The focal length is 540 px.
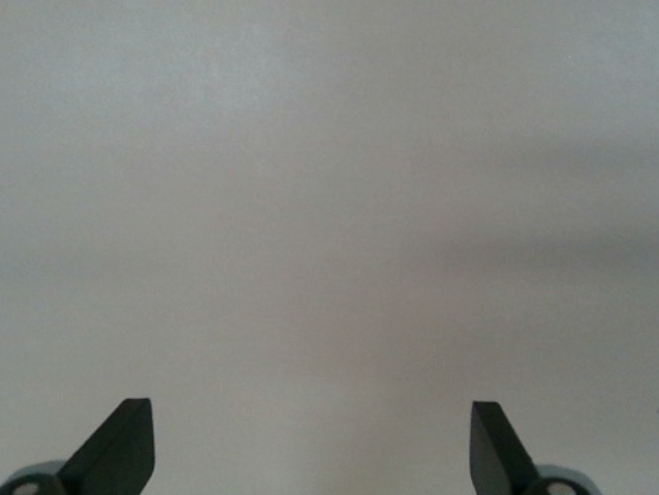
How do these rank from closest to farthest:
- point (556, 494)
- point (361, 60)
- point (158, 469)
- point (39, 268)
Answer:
point (556, 494) < point (361, 60) < point (39, 268) < point (158, 469)

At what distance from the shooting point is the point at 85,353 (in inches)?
24.74

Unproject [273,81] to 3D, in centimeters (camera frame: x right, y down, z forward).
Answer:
(-5.5, -16.4, 53.0)

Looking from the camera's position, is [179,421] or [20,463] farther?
[20,463]

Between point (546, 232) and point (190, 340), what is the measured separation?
15.87 inches

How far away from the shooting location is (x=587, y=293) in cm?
56.1

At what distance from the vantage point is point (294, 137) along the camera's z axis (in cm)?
54.4

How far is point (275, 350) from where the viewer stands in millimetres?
608

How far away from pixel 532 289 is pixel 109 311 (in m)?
0.463

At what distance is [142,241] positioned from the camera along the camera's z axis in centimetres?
58.7

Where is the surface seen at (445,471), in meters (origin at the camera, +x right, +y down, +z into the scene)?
(0.136, 0.263, 0.637)

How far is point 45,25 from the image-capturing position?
21.07 inches

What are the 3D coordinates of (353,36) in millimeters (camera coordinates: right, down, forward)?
(23, -203, 513)

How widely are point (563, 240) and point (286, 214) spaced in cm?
28.7

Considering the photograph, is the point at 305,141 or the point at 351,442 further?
the point at 351,442

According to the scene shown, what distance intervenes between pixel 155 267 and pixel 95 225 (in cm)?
7.7

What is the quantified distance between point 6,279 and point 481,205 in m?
0.524

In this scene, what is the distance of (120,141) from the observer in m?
0.559

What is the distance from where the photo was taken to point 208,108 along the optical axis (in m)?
0.542

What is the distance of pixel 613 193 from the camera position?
1.733ft

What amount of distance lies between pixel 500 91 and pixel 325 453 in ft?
1.461

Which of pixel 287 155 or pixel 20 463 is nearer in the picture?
pixel 287 155

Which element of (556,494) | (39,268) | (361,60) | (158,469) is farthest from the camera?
(158,469)
